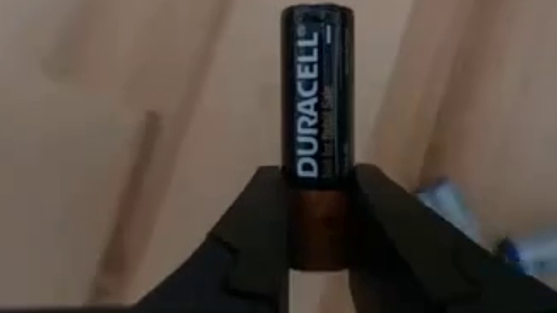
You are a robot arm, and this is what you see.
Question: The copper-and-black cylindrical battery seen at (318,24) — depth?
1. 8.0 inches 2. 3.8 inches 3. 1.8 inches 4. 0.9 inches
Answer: 2. 3.8 inches

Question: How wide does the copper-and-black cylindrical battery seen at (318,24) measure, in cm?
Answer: 1.2 centimetres

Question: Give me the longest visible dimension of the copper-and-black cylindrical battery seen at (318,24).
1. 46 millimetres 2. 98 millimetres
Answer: 1. 46 millimetres

